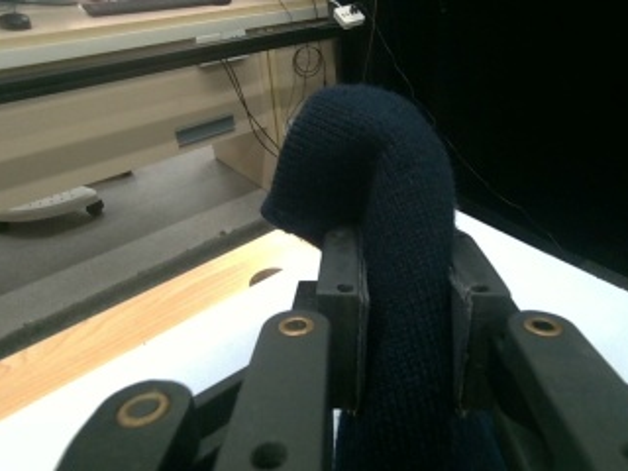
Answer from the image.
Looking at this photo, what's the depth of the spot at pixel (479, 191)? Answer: 1.39 metres
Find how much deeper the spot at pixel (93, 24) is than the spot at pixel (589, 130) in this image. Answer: 0.20 metres
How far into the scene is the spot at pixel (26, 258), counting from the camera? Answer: 1.59 metres
